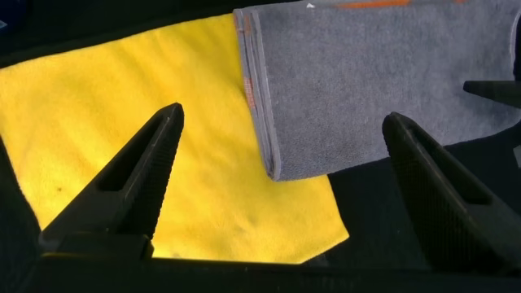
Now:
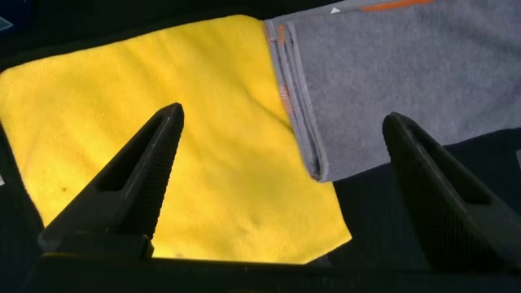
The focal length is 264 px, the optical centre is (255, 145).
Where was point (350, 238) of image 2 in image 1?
[347, 236]
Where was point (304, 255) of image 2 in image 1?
[301, 254]
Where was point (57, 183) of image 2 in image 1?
[52, 183]
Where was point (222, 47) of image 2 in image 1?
[218, 46]
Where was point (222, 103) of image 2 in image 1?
[218, 102]
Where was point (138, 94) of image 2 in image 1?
[134, 94]
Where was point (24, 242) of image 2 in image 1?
[19, 243]
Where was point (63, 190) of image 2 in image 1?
[59, 190]
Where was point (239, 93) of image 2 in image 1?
[235, 92]
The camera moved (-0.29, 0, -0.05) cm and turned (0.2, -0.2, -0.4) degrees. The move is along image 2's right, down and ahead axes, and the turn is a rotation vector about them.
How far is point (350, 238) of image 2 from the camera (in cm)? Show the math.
Same point in image 1: (347, 236)
Lens distortion: small
Without the rotation = (347, 236) rotated by (-0.2, 0.2, 0.4) degrees = (348, 238)
Shift in x = 348 - 350 = -2 px, too small to triangulate
Depth by eye ≈ 28.9 cm
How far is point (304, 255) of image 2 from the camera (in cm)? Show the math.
Same point in image 1: (301, 254)
Lens distortion: small
Without the rotation = (301, 254) rotated by (-0.2, 0.2, 0.4) degrees = (301, 255)
Shift in x = 301 - 304 = -3 px, too small to triangulate
Depth by eye ≈ 28.0 cm
